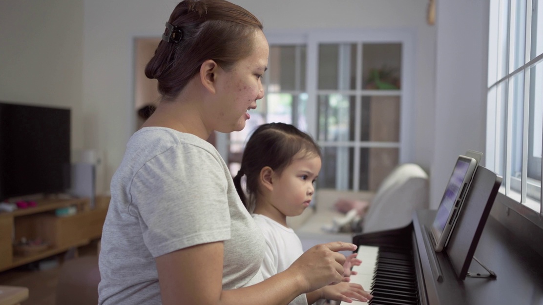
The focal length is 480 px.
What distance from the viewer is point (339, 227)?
388 centimetres

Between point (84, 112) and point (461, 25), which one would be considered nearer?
point (461, 25)

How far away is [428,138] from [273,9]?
81.3 inches

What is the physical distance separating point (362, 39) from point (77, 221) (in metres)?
3.30

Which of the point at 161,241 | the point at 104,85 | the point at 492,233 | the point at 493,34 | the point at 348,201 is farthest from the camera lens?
the point at 104,85

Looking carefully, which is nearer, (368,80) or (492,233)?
(492,233)

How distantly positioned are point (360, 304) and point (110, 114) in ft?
16.1

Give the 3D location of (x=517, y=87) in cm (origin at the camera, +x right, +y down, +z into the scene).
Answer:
(81, -21, 158)

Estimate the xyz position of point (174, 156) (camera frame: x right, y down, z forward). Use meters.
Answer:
(-0.16, 0.01, 0.79)

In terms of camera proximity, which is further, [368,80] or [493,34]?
[368,80]

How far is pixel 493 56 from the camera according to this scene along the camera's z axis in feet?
6.65

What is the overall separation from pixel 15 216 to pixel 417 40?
4.13 metres

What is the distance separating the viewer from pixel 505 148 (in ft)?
5.36

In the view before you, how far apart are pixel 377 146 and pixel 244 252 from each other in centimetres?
409

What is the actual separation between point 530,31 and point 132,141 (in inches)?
46.6

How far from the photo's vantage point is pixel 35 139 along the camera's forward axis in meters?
4.54

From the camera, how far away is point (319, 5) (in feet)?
16.4

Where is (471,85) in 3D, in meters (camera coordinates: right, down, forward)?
(0.95, -0.32, 2.27)

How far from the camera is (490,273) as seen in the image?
968 millimetres

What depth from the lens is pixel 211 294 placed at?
2.48ft

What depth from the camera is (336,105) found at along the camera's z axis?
493 centimetres

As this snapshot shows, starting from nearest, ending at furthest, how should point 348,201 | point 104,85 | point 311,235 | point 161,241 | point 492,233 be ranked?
point 161,241 < point 492,233 < point 311,235 < point 348,201 < point 104,85

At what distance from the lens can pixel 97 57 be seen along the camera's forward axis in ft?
18.3
